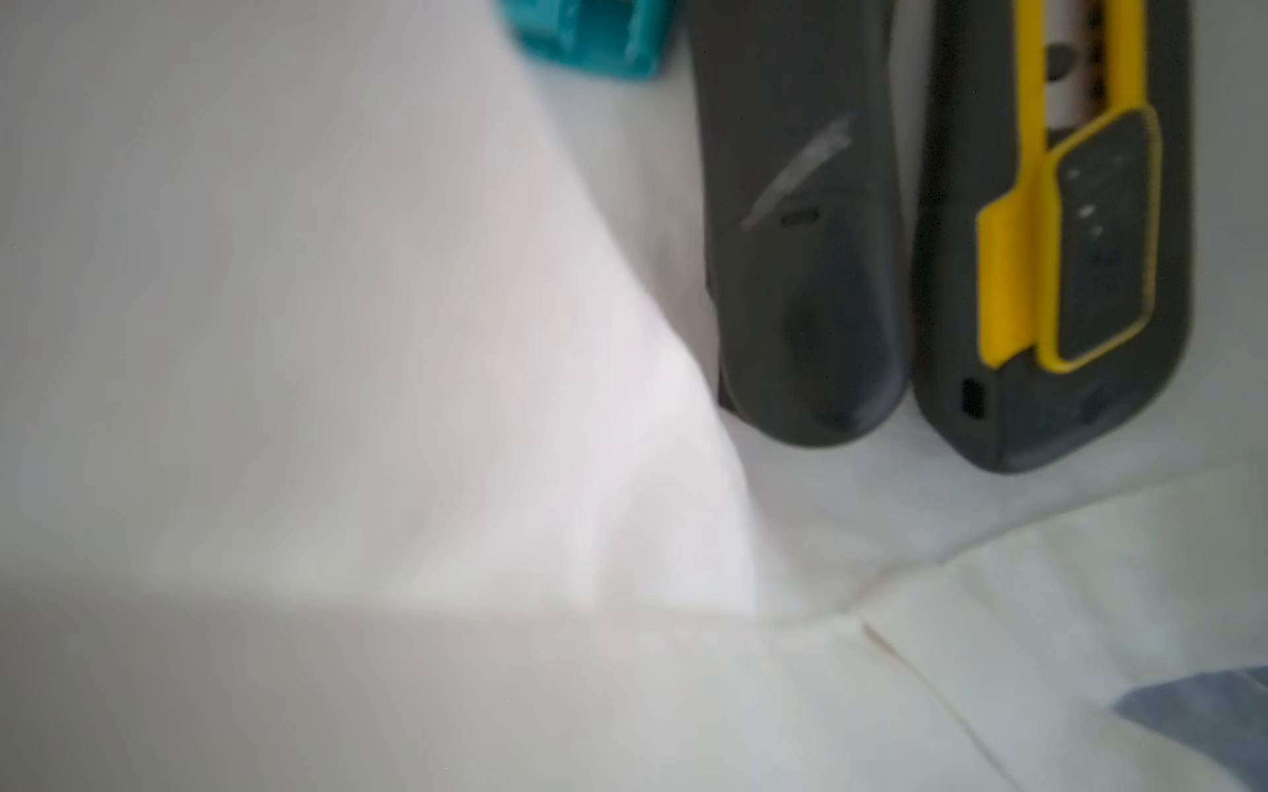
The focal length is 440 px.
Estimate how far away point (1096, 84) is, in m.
0.068
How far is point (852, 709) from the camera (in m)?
0.067
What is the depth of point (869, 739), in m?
0.063
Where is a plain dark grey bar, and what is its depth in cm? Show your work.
Position in the image: (803, 239)
Endpoints: (705, 227), (900, 213)
Size in the image = sqrt((900 - 705)^2 + (227 - 213)^2) = 196 px
Real size: about 3.3 cm
Depth = focal length * real size / size in the image = 440 * 3.3 / 196 = 7.4 cm
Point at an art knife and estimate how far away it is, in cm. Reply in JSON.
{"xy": [1051, 239], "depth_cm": 7.1}
